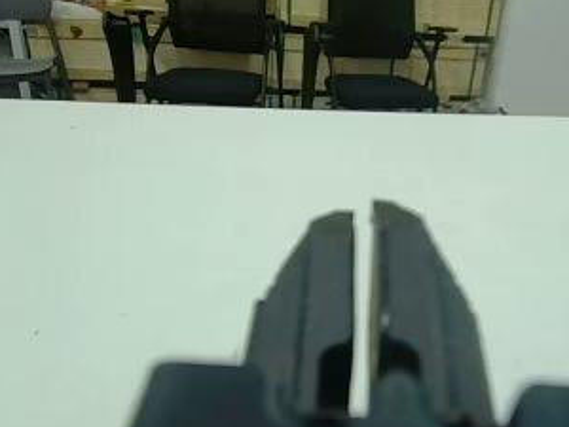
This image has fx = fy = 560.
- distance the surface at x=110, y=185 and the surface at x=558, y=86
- 100.1 in
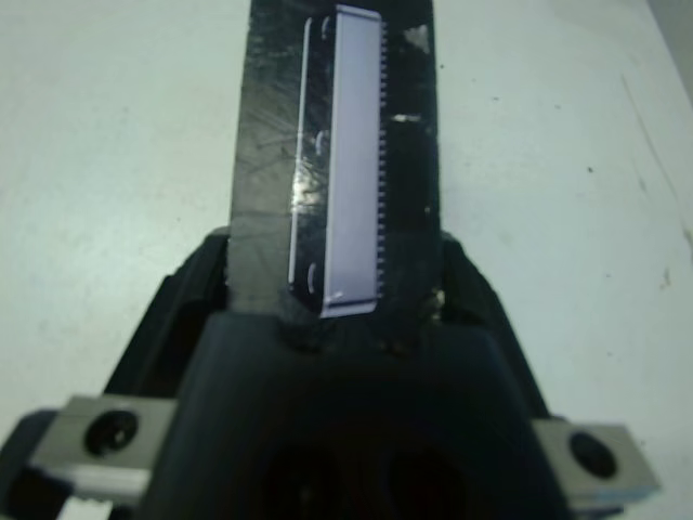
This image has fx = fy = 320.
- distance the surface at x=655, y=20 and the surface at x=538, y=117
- 7.1 in
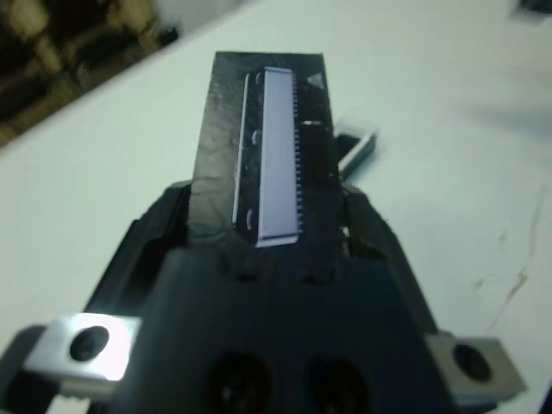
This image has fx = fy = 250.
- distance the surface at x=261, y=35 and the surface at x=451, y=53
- 13.4 in
